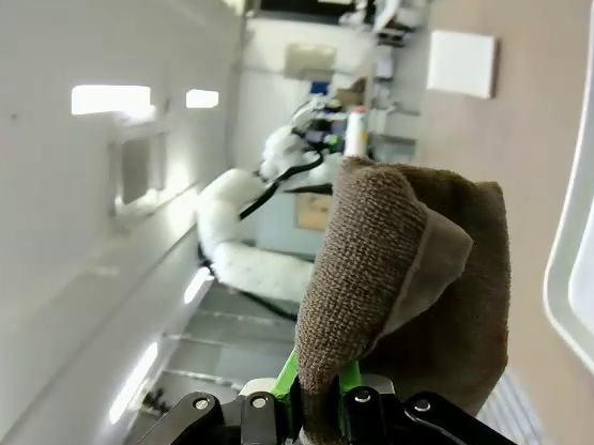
distance from camera to pixel (72, 77)?
Answer:
6.8 ft
Give the depth of pixel (339, 45) relative to the camera.
Answer:
17.0 ft
How far back from the lens is pixel (106, 240)?
Answer:
8.9 ft
How much farther into the scene does pixel (398, 136) lie than pixel (79, 64)?
Answer:
2.5 ft
Say the depth of pixel (113, 102).
Answer:
8.6 ft
Taking 9 ft as the threshold, is pixel (157, 331) beyond it from the camera?
Answer:
Yes
Kindly provide the distance between pixel (79, 64) and pixel (106, 240).
Answer:
4.3 ft
